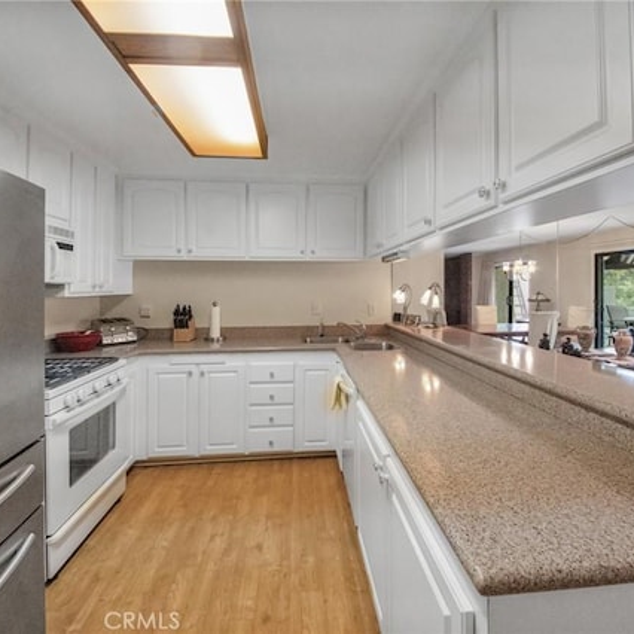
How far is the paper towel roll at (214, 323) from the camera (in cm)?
342.2
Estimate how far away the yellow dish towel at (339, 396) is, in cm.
239.5
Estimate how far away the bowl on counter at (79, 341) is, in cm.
279.5
